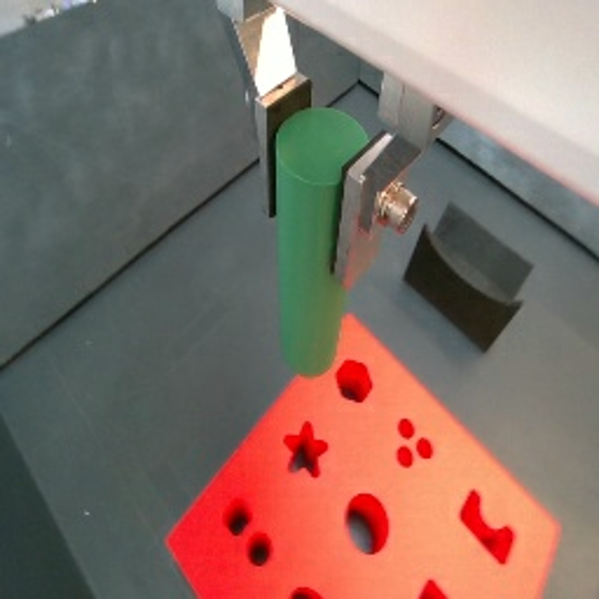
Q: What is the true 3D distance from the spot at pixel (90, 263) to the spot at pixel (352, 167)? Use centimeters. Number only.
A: 39.1
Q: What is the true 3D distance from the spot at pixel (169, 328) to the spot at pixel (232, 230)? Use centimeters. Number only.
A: 13.2
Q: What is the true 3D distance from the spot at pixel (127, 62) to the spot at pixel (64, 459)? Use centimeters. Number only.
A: 33.7
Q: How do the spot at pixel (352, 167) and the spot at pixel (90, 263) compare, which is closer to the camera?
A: spot at pixel (352, 167)
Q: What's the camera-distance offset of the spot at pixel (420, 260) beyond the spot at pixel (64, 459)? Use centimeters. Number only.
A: 9.7
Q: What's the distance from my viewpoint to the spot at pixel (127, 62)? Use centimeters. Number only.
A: 42.9
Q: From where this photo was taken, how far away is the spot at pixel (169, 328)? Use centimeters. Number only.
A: 41.4
